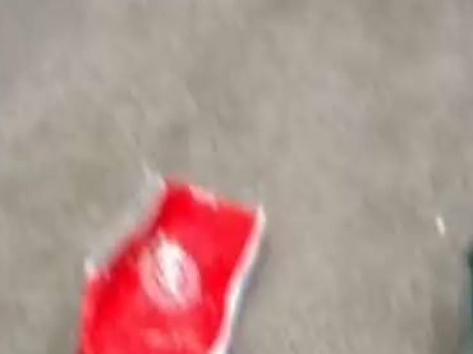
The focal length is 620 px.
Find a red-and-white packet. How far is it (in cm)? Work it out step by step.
Pixel: (161, 299)
Opposite edges: (83, 292), (229, 339)
Span in pixels = √((229 − 83)² + (339 − 292)²) = 153 px
True span ≈ 9.5 cm
Depth = focal length × true span ÷ span in pixels = 620 × 9.5 ÷ 153 = 38.5 cm
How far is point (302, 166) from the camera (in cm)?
52.2
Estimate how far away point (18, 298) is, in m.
0.454
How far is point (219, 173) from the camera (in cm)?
52.5
